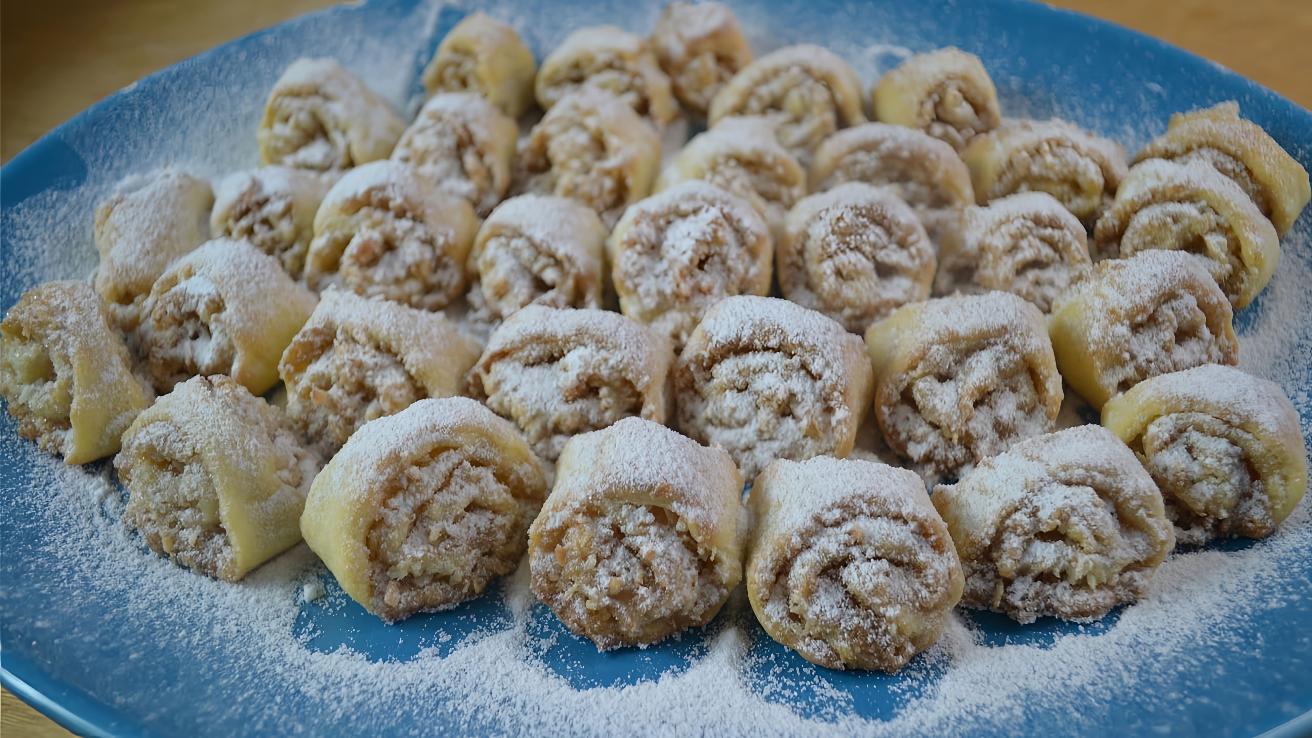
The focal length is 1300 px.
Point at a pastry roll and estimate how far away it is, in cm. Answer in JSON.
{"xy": [1058, 525], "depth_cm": 22.3}
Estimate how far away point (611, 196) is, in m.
0.31
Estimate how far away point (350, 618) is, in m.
0.23
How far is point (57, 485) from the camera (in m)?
0.26
